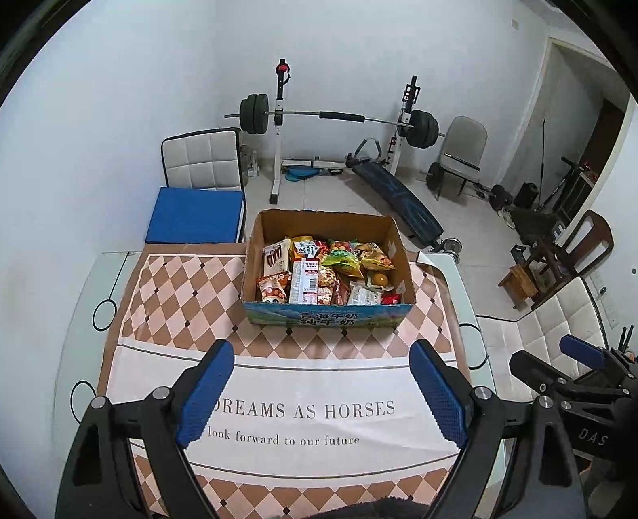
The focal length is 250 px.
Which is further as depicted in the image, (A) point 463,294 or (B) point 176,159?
(B) point 176,159

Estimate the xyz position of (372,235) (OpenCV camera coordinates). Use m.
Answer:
(0.138, -0.062, 0.631)

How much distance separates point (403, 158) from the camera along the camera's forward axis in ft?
7.283

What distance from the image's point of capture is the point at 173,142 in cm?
93.3

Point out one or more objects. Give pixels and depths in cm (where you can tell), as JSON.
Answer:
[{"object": "orange fruit", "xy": [379, 279], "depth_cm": 56.0}, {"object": "blue cushion", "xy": [195, 214], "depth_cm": 99.5}, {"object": "cardboard box", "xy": [254, 264], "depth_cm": 53.1}, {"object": "barbell rack", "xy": [331, 116], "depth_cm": 157.0}, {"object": "glass table", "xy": [88, 289]}, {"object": "checked cloth", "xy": [177, 305], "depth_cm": 52.1}]

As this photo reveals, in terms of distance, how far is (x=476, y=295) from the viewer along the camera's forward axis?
58.27 inches

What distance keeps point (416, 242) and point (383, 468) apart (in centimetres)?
160.1

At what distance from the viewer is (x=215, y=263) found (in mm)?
603

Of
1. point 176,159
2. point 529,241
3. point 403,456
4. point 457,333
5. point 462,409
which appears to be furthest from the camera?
point 529,241

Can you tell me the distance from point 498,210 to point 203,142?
2817 millimetres

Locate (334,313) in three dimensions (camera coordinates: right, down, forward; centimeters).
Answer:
(2.8, 9.9, 45.2)

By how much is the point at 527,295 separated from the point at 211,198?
80.79 inches

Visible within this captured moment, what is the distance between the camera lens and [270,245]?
0.641 metres

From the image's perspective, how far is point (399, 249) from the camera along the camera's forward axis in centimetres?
54.1

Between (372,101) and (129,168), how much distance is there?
1.804m

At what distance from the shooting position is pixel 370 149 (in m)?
2.036

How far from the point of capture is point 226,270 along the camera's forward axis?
59.1 cm

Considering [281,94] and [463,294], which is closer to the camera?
[463,294]
